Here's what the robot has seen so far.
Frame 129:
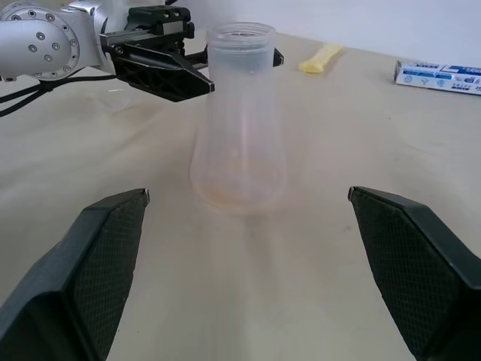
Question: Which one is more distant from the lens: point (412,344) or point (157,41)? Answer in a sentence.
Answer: Point (157,41) is the more distant one.

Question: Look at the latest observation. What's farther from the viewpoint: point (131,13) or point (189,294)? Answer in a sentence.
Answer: It's point (131,13).

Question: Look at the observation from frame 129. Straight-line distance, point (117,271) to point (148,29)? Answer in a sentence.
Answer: I get 20.6 cm.

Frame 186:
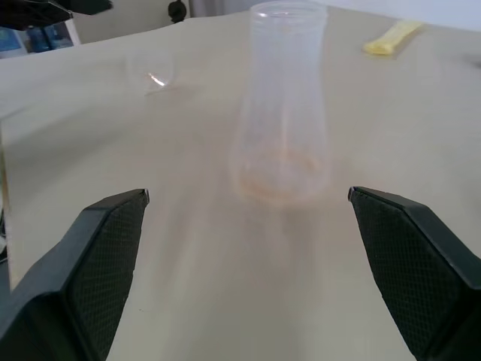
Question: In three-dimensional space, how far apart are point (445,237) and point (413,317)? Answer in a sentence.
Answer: It comes to 2.0 cm.

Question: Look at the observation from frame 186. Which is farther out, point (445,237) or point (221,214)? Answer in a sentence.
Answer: Point (221,214) is farther.

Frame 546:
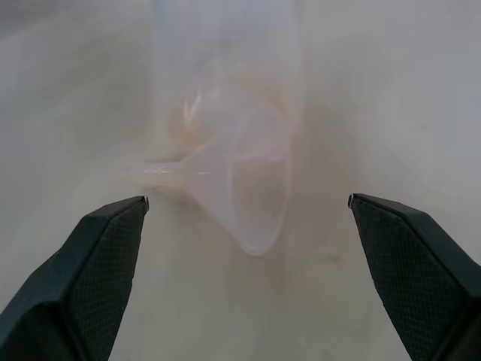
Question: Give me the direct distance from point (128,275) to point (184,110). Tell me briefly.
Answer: ~13.1 cm

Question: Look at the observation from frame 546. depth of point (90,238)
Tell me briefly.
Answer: Somewhere near 6.7 cm.

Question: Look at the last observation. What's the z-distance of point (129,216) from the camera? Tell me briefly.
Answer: Close to 8.5 cm.

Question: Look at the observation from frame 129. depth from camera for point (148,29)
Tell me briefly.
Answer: Approximately 22.3 cm.

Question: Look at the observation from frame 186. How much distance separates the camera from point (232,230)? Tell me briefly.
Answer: Estimated at 22.0 cm.

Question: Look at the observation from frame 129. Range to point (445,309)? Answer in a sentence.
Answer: It's about 5.9 cm away.

